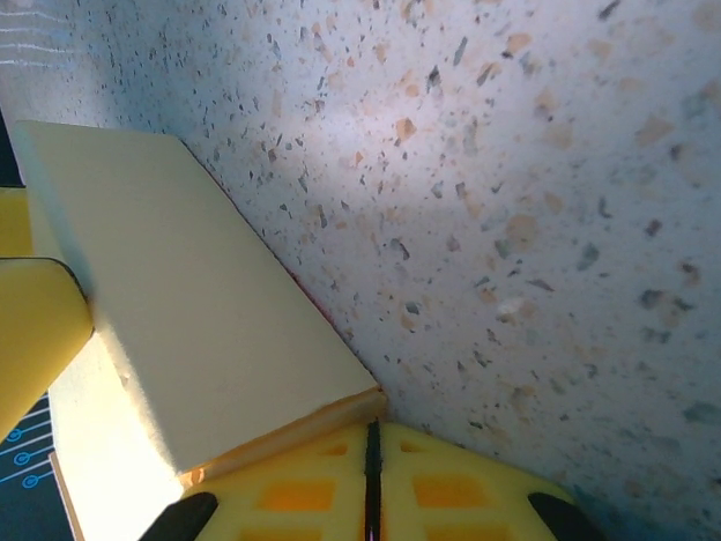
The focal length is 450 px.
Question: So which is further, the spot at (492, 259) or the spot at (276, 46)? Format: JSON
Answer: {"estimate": "spot at (276, 46)"}

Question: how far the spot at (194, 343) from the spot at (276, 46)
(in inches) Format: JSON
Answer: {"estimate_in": 2.4}

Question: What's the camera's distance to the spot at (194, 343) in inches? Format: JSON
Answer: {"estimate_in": 3.2}

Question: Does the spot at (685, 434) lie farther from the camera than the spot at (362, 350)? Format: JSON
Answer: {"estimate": false}

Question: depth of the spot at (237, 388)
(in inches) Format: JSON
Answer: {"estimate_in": 3.1}

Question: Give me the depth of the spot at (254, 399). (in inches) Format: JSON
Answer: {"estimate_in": 3.0}

